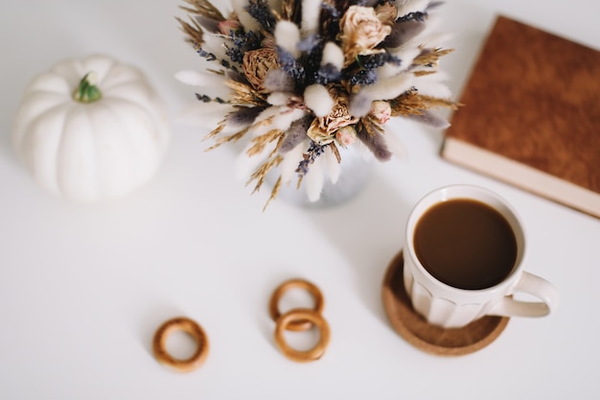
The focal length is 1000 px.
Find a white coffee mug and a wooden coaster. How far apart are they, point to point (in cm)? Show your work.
White coffee mug: at (472, 300), depth: about 69.1 cm
Wooden coaster: at (429, 331), depth: about 75.8 cm
Offset in the image plane: about 3.6 cm
Depth offset = 75.8 - 69.1 = 6.7 cm
Distance = sqrt(offset in the image plane^2 + depth offset^2) = sqrt(3.6^2 + 6.7^2) = 7.6 cm
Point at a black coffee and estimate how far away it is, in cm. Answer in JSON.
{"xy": [466, 244], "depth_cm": 71.9}
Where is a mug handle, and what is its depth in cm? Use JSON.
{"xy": [528, 306], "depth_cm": 72.3}
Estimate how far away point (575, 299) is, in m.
0.777
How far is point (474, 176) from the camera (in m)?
0.827
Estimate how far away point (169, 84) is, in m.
0.883
